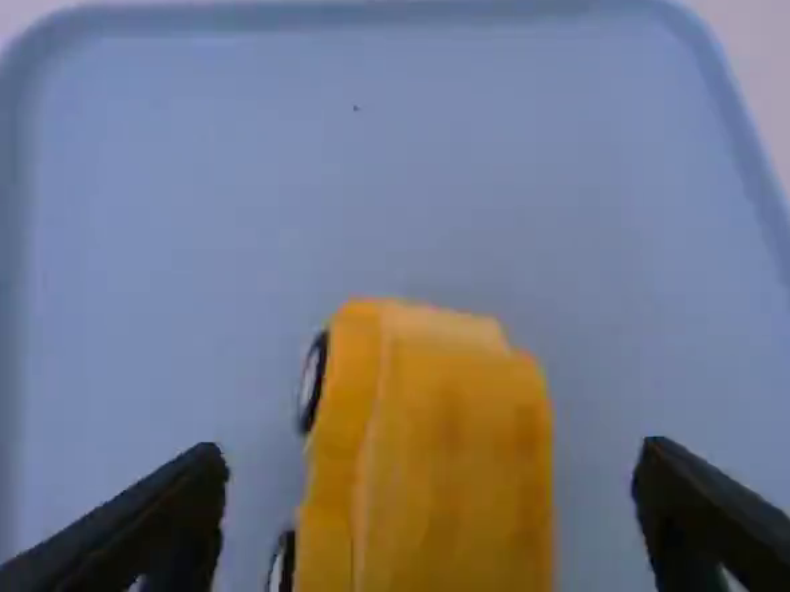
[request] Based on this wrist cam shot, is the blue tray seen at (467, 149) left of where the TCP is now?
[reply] Nope
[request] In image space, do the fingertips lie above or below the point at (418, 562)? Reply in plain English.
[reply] In the photo, the fingertips are above the point at (418, 562).
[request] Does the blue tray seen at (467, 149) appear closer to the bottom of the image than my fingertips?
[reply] Nope.
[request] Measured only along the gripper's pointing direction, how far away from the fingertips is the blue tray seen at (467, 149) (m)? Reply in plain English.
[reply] The blue tray seen at (467, 149) is 0.134 m ahead.
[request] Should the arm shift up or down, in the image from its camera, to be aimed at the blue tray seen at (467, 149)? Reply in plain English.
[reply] Up in the wrist-cam view.
